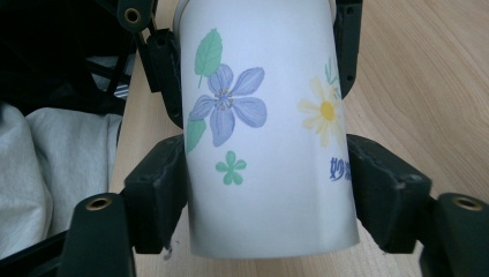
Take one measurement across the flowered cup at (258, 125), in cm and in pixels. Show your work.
Physical span ≈ 4.9 cm
Edges: (184, 132), (343, 119)
Span in the image = √((343 − 184)² + (132 − 119)²) = 160 px
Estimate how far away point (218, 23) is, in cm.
7.1
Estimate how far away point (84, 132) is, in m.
0.285
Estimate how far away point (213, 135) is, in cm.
7.0
